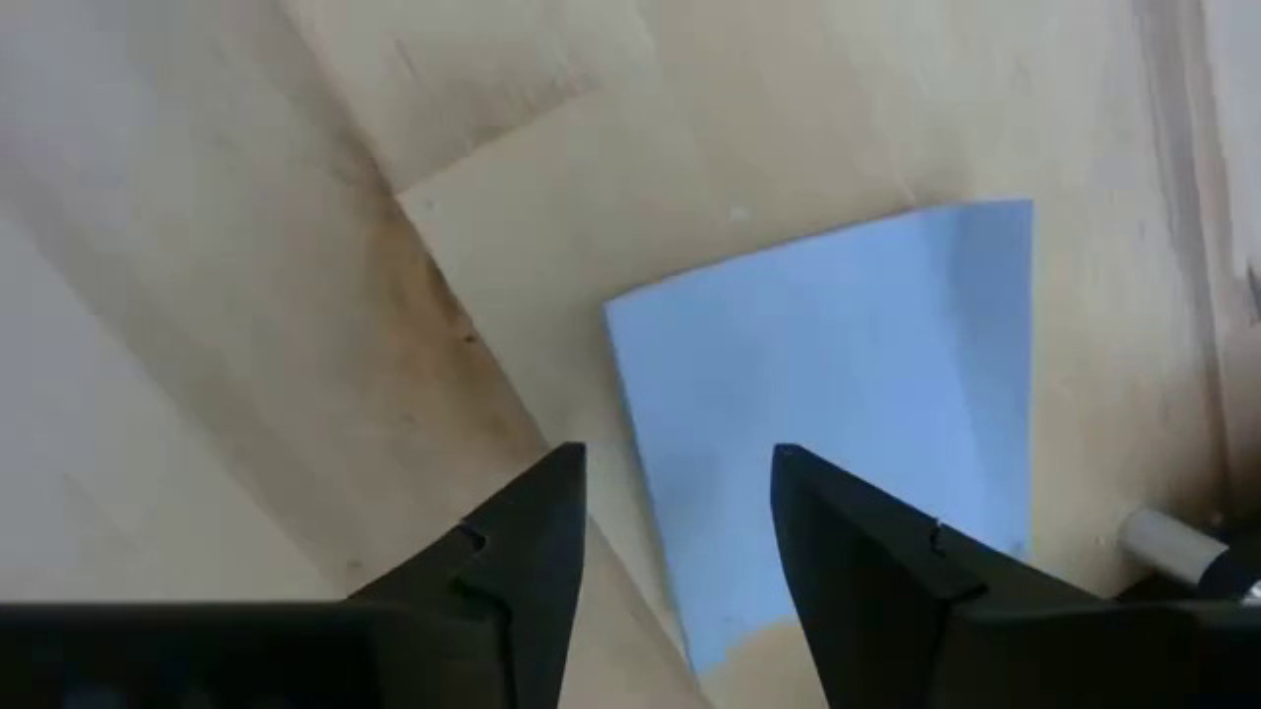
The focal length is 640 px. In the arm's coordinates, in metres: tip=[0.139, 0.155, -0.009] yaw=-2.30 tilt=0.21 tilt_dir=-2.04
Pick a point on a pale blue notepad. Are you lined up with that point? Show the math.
Pale blue notepad: at (838, 343)
Going straight down, the gripper lands at: (687, 465)
Gap right in the image ≈ 0.024 m
Gap up in the image ≈ 0.021 m
Image right, in the arm's axes = (cos(yaw), sin(yaw)) = (cos(-2.30), sin(-2.30)) = (-0.666, -0.746)
Image up, in the arm's axes = (-sin(yaw), cos(yaw)) = (0.746, -0.666)
Move = gap right * image right + gap up * image up = 0.024 * (-0.666, -0.746) + 0.021 * (0.746, -0.666) = (0.000, -0.032) m
Target = tip + move = (0.139, 0.155) + (0.000, -0.032) = (0.139, 0.123) m
Distance to move = sqrt(0.000^2 + (-0.032)^2) = 0.032 m
Lined up (within 0.02 m)? 0.032 >= 0.02, so no
